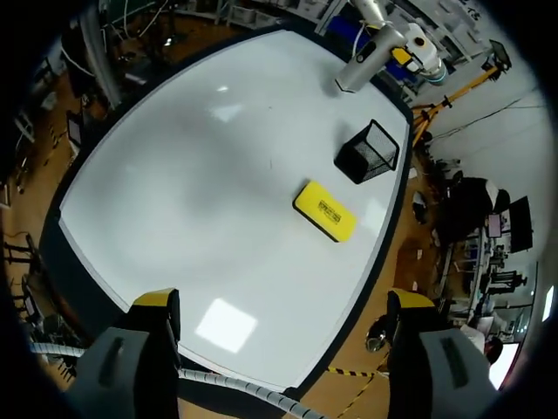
Camera distance of the eraser seen at (325, 211)? [centimetres] Round it. Answer: about 29 centimeters
does the surface at (280, 249) exceed 63 centimeters in distance from the camera Answer: no
What's the z-distance of the surface at (302, 100) from the camera? [centimetres] Round it. Answer: about 35 centimeters
